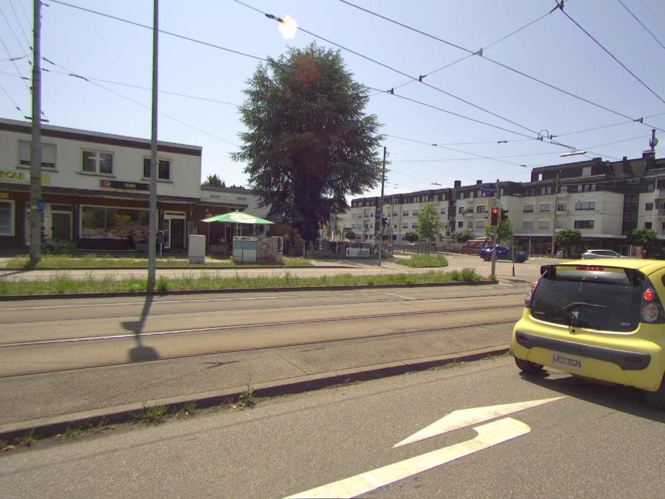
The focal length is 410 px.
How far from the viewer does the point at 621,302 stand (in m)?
4.15

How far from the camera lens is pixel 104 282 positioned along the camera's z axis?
390 inches

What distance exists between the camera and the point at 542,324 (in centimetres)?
472

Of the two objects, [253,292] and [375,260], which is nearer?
[253,292]

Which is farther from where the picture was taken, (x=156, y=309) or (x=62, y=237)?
(x=62, y=237)

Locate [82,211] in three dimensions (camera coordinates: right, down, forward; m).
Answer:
(-18.14, -2.64, 29.67)

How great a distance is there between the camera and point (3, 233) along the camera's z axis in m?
23.6

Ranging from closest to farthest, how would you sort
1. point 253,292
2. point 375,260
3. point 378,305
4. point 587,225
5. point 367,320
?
1. point 367,320
2. point 378,305
3. point 253,292
4. point 375,260
5. point 587,225

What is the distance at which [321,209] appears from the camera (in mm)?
38654

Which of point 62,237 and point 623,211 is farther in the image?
point 623,211

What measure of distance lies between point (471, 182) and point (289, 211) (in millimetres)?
52566

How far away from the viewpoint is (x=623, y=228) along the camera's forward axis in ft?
196

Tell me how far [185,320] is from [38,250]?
61.9 ft

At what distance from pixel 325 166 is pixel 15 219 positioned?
77.1 ft

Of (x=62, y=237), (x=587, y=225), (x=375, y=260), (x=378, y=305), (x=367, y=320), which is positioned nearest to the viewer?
(x=367, y=320)

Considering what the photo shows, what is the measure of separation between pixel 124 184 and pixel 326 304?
20.5 meters

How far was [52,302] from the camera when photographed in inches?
328

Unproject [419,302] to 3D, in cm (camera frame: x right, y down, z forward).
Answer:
(209, 125, 991)

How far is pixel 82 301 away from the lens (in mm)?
8558

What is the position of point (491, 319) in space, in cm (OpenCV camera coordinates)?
(320, 135, 822)

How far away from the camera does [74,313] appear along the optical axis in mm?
7188

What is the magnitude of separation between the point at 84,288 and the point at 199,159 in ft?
63.2

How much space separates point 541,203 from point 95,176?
67.6 metres
